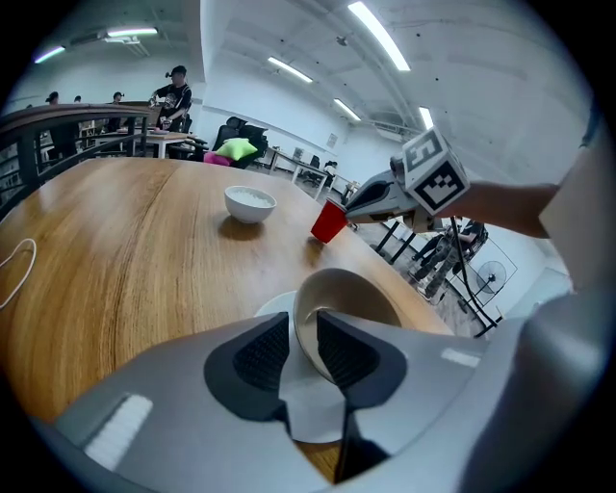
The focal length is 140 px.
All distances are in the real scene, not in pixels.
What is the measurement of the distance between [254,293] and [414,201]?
0.230 meters

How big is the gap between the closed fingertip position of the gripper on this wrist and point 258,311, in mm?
56

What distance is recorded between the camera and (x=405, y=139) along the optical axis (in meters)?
3.329

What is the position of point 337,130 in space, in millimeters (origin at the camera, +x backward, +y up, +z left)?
(-4908, 4554, -1405)

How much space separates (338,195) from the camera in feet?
17.505

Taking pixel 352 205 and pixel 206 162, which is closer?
pixel 352 205

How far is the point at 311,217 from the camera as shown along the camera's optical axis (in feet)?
1.426

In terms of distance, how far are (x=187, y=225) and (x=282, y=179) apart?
0.636 meters

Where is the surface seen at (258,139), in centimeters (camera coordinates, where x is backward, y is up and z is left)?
(-112.3, 94.6, 40.2)

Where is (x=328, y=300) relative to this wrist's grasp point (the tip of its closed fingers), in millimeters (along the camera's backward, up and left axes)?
(-44, -12, -21)

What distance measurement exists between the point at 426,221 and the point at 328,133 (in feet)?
21.136

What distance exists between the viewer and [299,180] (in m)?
5.190

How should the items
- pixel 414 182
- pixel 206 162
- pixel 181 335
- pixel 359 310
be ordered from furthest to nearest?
pixel 206 162 > pixel 359 310 > pixel 414 182 > pixel 181 335

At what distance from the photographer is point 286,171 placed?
546.3 centimetres

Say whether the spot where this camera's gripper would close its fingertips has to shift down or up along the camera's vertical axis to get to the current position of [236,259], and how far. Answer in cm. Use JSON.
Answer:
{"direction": "up", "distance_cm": 3.0}

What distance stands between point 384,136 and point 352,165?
5.287 ft

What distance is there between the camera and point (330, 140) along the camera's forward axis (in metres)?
5.104

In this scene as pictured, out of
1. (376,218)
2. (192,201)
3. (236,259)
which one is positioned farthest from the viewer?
(192,201)

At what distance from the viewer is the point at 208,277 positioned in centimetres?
14.7

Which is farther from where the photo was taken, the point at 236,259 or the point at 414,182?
the point at 236,259

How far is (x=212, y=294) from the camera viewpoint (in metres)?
0.134

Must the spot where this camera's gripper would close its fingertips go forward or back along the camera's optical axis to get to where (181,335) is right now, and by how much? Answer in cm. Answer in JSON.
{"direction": "back", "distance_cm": 2.1}

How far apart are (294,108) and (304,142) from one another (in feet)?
4.227

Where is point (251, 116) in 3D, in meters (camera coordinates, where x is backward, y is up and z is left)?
(-3.576, 3.988, 1.610)

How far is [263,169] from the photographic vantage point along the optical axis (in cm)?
453.6

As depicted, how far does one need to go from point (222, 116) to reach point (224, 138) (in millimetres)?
3145

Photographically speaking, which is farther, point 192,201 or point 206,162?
point 206,162
